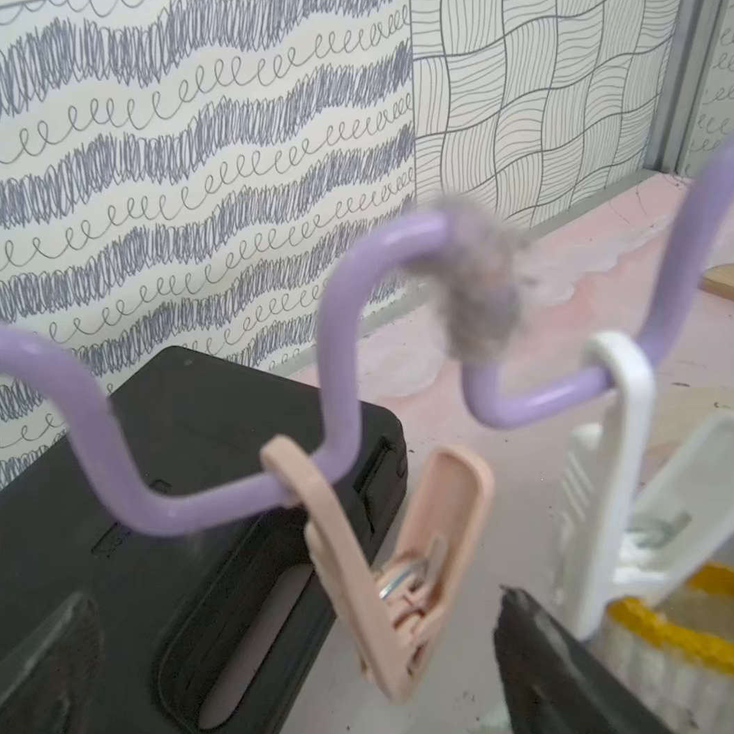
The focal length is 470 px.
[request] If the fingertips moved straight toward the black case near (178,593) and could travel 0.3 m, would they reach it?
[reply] yep
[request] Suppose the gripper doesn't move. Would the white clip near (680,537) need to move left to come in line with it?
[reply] yep
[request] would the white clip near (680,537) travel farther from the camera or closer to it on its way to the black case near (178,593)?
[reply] farther
